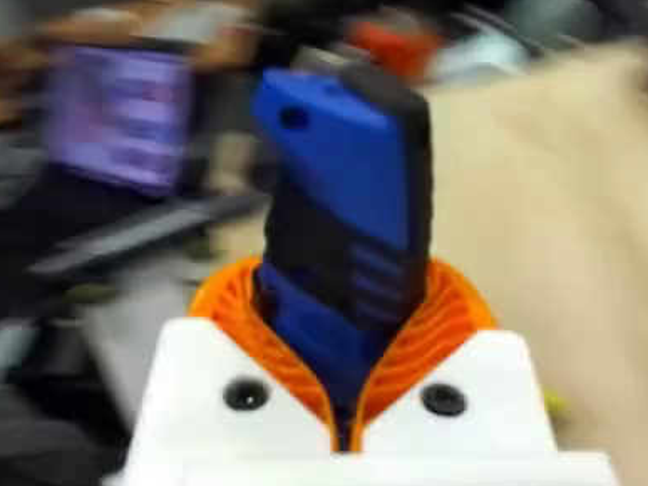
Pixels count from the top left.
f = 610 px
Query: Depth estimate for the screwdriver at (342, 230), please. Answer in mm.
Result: 160 mm.
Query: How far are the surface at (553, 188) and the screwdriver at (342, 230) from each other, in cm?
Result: 59.5 cm.
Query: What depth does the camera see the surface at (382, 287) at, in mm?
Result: 163 mm.
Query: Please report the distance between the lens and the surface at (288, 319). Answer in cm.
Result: 17.2 cm.
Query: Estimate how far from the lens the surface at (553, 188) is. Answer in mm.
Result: 694 mm.
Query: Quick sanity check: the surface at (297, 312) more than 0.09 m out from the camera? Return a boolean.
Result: True
